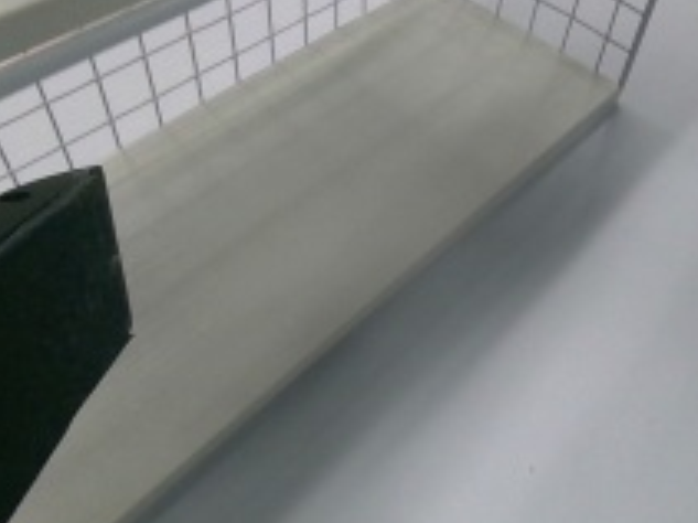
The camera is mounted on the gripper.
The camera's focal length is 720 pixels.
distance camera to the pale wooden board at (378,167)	14.4 in
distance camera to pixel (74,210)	3.4 in
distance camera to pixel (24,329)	3.1 in
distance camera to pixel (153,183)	14.0 in
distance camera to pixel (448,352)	12.5 in
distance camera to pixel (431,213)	13.6 in
